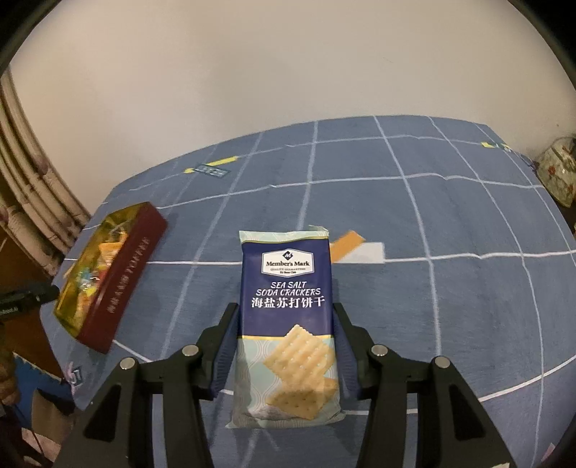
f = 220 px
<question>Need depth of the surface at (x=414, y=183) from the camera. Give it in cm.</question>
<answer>23.1 centimetres, roughly.</answer>
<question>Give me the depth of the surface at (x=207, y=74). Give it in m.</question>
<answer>0.362 metres, roughly.</answer>
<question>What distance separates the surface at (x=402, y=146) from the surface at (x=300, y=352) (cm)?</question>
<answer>About 33.8 centimetres, straight-line.</answer>
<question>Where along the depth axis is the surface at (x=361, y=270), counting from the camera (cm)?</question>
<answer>Looks like 18.3 centimetres.</answer>
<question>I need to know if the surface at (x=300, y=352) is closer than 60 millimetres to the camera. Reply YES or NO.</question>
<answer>NO</answer>
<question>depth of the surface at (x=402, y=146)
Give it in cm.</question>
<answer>About 28.9 centimetres.</answer>
